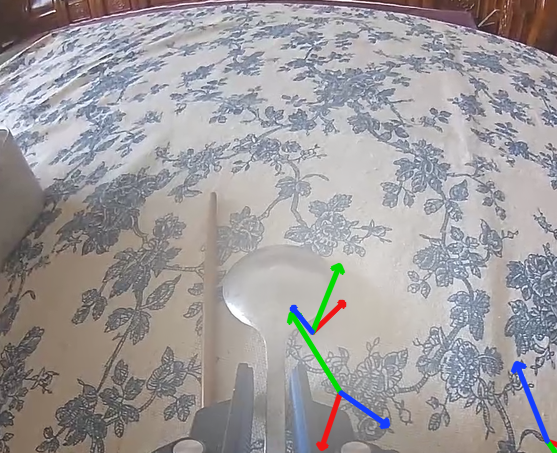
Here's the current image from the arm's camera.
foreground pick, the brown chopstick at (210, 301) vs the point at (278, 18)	brown chopstick at (210, 301)
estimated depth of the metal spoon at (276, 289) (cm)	14.5
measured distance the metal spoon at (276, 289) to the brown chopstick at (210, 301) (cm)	2.8
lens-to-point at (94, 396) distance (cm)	12.3
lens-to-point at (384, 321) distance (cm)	14.0
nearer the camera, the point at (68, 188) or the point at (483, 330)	point at (483, 330)
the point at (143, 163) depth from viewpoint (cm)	22.3
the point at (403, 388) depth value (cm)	12.0
